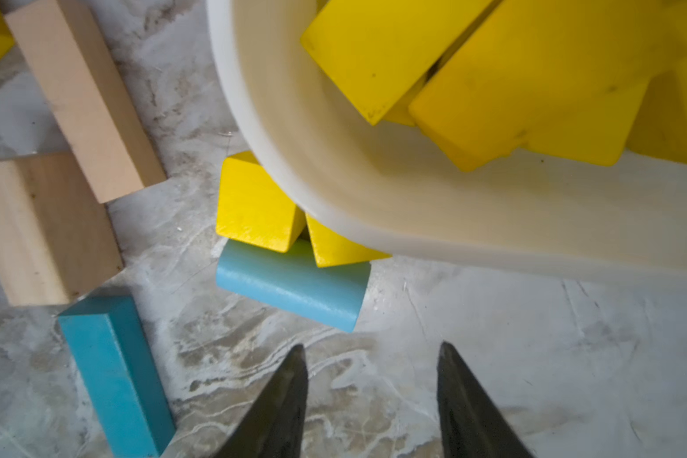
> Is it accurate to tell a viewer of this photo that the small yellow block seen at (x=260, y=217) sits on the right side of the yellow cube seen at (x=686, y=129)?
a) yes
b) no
b
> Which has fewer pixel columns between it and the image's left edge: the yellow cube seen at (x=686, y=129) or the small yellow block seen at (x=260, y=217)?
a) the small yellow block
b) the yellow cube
a
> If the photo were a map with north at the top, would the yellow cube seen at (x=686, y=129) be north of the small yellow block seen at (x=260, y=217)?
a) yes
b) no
a
